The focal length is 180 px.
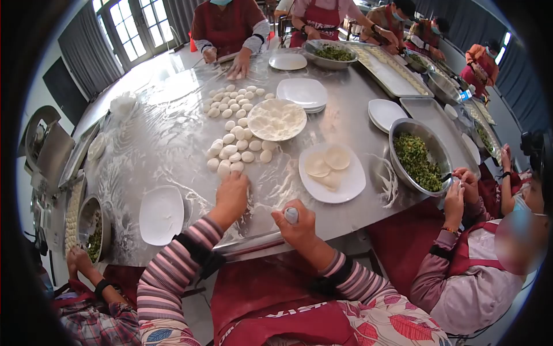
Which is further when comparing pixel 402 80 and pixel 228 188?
pixel 402 80

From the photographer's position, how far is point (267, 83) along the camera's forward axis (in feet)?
2.209

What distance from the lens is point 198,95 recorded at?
0.662m

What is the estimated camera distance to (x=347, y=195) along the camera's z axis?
448 millimetres

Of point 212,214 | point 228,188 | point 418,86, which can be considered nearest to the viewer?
point 212,214

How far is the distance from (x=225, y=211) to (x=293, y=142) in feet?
0.999

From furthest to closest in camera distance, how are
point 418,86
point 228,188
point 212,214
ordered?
point 418,86, point 228,188, point 212,214

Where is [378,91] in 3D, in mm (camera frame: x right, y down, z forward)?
(460, -410, 724)

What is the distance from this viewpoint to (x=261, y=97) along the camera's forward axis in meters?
0.635

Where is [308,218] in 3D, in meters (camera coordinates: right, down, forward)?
(0.043, 0.081, 0.318)

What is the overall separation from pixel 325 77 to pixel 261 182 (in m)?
0.584

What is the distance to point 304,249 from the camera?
1.078 ft

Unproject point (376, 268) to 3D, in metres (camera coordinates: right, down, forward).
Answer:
(0.338, 0.347, 0.527)

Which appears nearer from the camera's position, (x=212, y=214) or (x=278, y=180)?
(x=212, y=214)

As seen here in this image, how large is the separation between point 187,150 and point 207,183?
157mm

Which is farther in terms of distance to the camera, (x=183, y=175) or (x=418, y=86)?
(x=418, y=86)

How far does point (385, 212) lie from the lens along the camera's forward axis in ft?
1.458

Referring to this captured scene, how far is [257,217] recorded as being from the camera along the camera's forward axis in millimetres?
434

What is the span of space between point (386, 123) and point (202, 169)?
2.157 feet

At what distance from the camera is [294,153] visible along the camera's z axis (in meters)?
0.514

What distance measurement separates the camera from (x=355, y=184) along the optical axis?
463 mm

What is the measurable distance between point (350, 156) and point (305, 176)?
0.154 meters

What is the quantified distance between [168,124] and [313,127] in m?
0.578
